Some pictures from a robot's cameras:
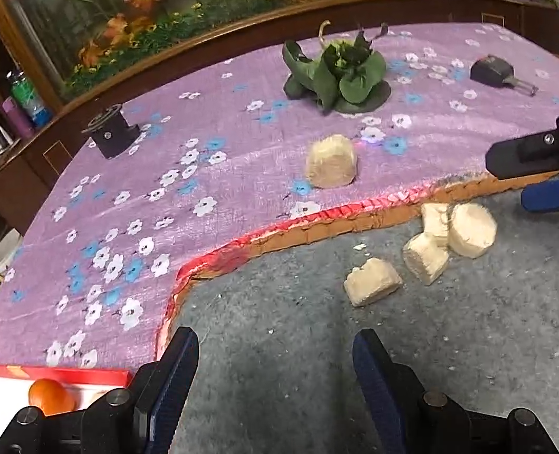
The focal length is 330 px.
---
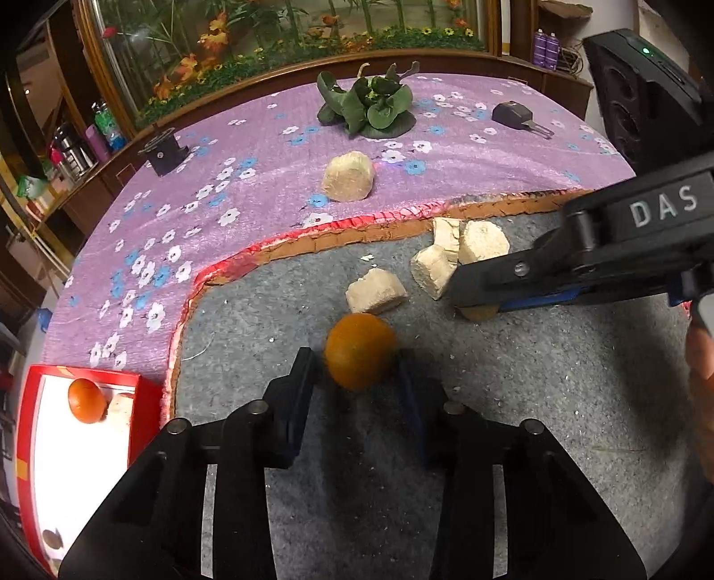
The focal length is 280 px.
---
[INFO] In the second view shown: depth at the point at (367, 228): 18 cm
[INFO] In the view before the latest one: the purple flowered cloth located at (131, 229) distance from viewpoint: 30 cm
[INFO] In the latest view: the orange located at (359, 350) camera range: 11 cm
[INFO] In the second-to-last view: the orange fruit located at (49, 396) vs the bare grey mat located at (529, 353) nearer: The bare grey mat
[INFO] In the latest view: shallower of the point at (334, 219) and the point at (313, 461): The point at (313, 461)
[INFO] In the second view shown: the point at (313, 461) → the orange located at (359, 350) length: 6 cm
